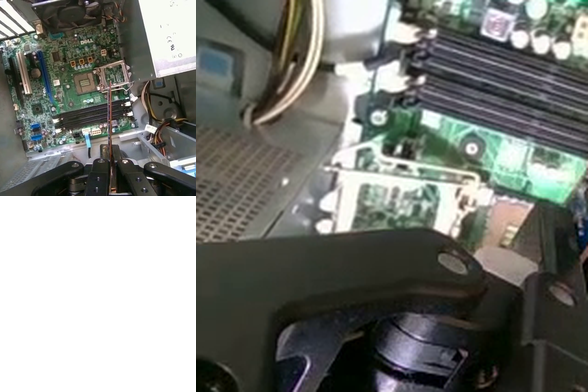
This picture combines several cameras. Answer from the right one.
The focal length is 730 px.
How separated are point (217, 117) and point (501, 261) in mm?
227

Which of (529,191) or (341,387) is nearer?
(341,387)

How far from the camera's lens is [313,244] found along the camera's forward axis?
0.330ft

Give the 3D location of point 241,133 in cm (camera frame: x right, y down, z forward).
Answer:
(-6.1, -2.5, 32.6)

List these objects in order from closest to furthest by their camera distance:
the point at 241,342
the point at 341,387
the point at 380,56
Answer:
1. the point at 241,342
2. the point at 341,387
3. the point at 380,56

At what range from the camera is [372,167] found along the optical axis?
0.337 meters

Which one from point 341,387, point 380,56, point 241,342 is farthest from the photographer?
point 380,56

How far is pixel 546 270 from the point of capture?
128mm

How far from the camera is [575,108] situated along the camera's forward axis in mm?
315

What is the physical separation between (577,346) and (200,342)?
56 mm

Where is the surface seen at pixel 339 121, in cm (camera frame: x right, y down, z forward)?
(-2.3, -3.4, 35.5)

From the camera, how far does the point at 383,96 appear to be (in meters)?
0.319

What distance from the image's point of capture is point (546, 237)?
5.59 inches

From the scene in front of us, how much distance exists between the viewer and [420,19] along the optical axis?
12.47 inches

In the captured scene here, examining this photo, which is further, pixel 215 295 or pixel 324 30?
pixel 324 30

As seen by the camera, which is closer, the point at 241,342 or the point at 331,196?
the point at 241,342

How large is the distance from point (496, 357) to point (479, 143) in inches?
9.15

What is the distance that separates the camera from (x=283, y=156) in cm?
31.5

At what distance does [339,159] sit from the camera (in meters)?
0.329

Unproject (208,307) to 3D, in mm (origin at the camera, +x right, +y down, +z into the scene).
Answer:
(-19, 12, 83)

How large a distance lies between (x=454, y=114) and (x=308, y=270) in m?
0.239

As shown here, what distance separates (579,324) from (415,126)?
0.232 metres

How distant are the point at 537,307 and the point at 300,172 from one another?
7.96 inches
